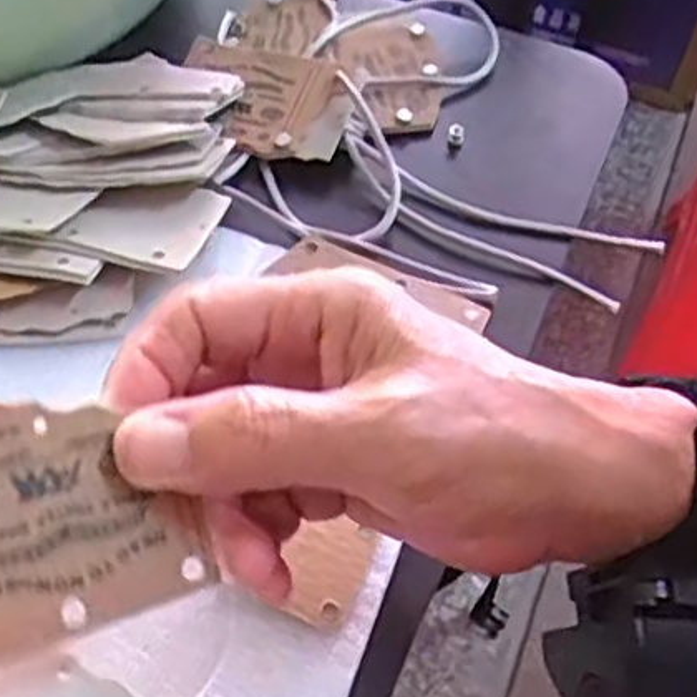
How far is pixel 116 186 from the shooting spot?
39.6 centimetres

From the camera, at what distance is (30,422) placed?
0.735 ft

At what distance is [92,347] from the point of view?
375mm

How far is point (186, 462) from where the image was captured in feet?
0.754

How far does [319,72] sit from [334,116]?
0.85 inches

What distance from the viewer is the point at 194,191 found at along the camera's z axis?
410 millimetres

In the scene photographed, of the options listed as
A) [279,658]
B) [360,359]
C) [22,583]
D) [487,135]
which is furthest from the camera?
[487,135]

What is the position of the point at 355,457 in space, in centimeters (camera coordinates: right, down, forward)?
(0.2, 2.5, 22.7)

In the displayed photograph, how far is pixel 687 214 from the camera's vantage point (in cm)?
145.7

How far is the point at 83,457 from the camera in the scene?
22.9 centimetres

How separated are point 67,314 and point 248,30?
0.194 meters

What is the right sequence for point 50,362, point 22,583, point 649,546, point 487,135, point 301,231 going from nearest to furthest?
point 22,583
point 649,546
point 50,362
point 301,231
point 487,135

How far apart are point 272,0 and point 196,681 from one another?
33.7 centimetres

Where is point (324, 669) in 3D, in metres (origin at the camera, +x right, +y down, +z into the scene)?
(-0.007, 0.099, 0.310)

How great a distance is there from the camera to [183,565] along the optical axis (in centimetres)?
23.7

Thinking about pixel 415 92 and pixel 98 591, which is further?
pixel 415 92

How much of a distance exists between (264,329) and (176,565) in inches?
2.43

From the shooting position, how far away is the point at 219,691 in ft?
1.002

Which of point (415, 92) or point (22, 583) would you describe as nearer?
point (22, 583)

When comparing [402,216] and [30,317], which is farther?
[402,216]

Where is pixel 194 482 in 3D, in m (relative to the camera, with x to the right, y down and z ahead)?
(-0.036, 0.031, 0.232)

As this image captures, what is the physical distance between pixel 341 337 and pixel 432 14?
1.046 ft

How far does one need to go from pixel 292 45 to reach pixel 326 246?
0.131 m
